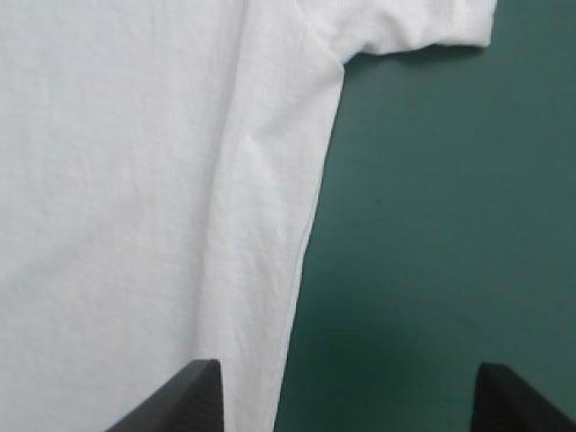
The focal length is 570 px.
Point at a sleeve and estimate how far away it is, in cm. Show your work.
Location: (352, 26)
Opposite edges: (314, 31), (490, 31)
Apparent size = 490 - 314 = 176 px
Actual size ≈ 7.4 cm
Depth = focal length × actual size / apparent size = 570 × 7.4 / 176 = 24.0 cm
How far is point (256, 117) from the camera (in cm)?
22.9
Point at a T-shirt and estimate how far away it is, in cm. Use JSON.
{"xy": [151, 134], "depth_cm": 23.1}
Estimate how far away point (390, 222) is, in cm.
23.5
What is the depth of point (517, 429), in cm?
9.6
